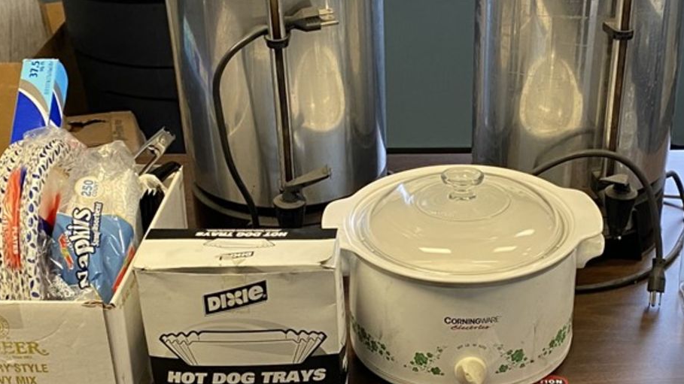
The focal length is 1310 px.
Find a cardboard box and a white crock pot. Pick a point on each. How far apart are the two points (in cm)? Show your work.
Cardboard box: pixel (13, 342), depth ≈ 144.8 cm
White crock pot: pixel (464, 275), depth ≈ 145.1 cm
Gap across the image ≈ 50.4 cm
Depth gap = 145.1 - 144.8 = 0.3 cm
Total distance = √(gap across the image² + depth gap²) = √(50.4² + 0.3²) = 50.4 cm
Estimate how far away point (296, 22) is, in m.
1.661
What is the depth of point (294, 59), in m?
1.720
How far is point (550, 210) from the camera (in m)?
1.584
